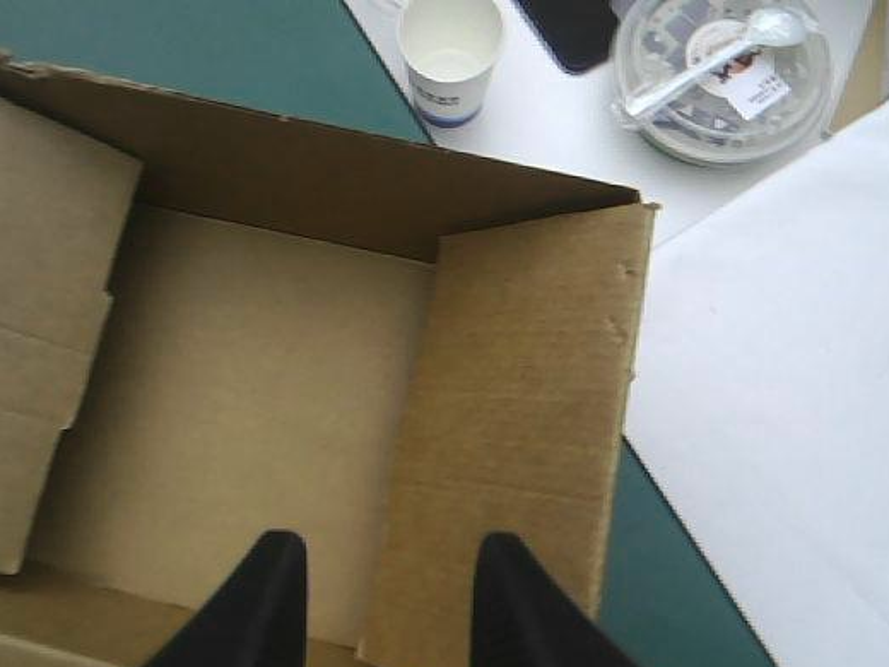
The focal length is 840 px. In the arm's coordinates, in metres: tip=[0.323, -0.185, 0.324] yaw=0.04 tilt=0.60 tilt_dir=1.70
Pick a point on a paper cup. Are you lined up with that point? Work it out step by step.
Paper cup: at (452, 50)
Spot straight below the gripper: (412, 581)
Gap right in the picture ≈ 0.019 m
Gap up in the picture ≈ 0.305 m
Picture right, in the arm's axes = (cos(yaw), sin(yaw)) = (cos(0.04), sin(0.04)) = (0.999, 0.040)
Picture up, in the arm's axes = (-sin(yaw), cos(yaw)) = (-0.040, 0.999)
Move = gap right * picture right + gap up * picture up = 0.019 * (0.999, 0.040) + 0.305 * (-0.040, 0.999) = (0.007, 0.305) m
Goal = tip + move = (0.323, -0.185) + (0.007, 0.305) = (0.330, 0.120) m
Distance to move = sqrt(0.007^2 + 0.305^2) = 0.305 m
Lined up (within 0.02 m)? 0.305 >= 0.02, so no
